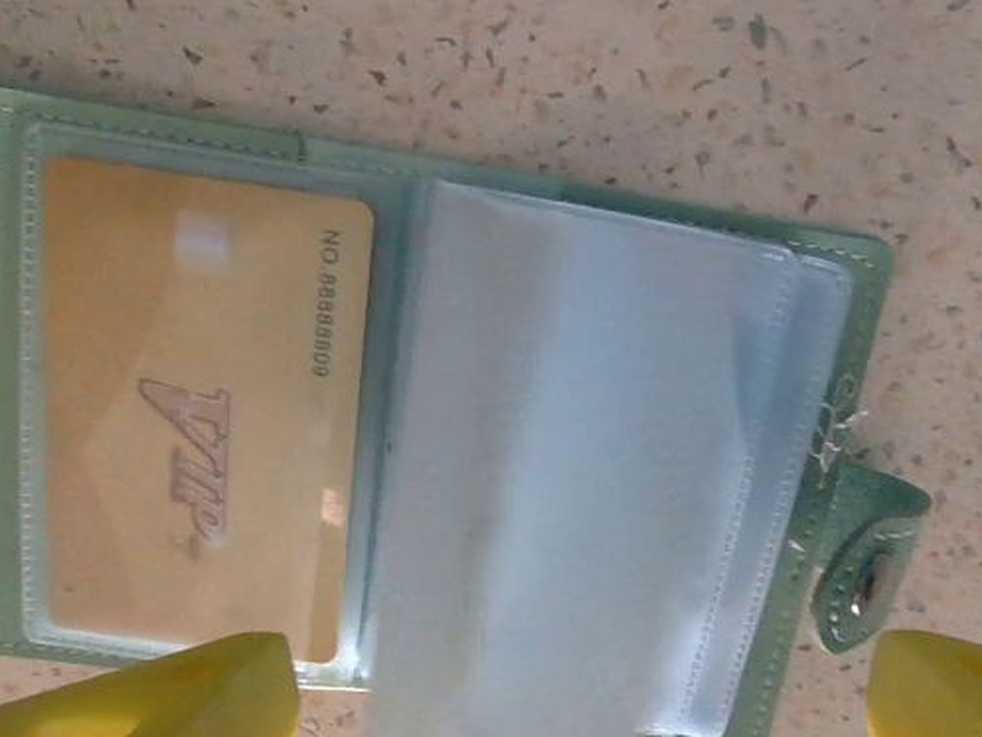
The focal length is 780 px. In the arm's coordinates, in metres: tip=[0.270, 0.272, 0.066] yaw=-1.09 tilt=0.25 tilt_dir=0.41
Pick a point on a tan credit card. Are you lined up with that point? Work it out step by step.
Tan credit card: at (204, 301)
Going straight down, the gripper lands at: (574, 521)
Gap right in the picture ~ -0.065 m
Gap up in the picture ~ 0.040 m
Picture right, in the arm's axes = (cos(yaw), sin(yaw)) = (cos(-1.09), sin(-1.09)) = (0.462, -0.887)
Picture up, in the arm's axes = (-sin(yaw), cos(yaw)) = (0.887, 0.462)
Move = gap right * picture right + gap up * picture up = -0.065 * (0.462, -0.887) + 0.040 * (0.887, 0.462) = (0.005, 0.076) m
New position = tip + move = (0.270, 0.272) + (0.005, 0.076) = (0.275, 0.348) m
Length of the move = sqrt(0.005**2 + 0.076**2) = 0.076 m
Lined up (within 0.02 m)? 0.076 >= 0.02, so no
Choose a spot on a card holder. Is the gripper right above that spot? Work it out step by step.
Card holder: at (850, 524)
Going straight down, the gripper lands at: (574, 521)
Gap right in the picture ~ 0.052 m
Gap up in the picture ~ -0.004 m
Picture right, in the arm's axes = (cos(yaw), sin(yaw)) = (cos(-1.09), sin(-1.09)) = (0.462, -0.887)
Picture up, in the arm's axes = (-sin(yaw), cos(yaw)) = (0.887, 0.462)
Move = gap right * picture right + gap up * picture up = 0.052 * (0.462, -0.887) + (-0.004) * (0.887, 0.462) = (0.020, -0.048) m
New position = tip + move = (0.270, 0.272) + (0.020, -0.048) = (0.290, 0.224) m
Length of the move = sqrt(0.020**2 + (-0.048)**2) = 0.052 m
Lined up (within 0.02 m)? 0.052 >= 0.02, so no
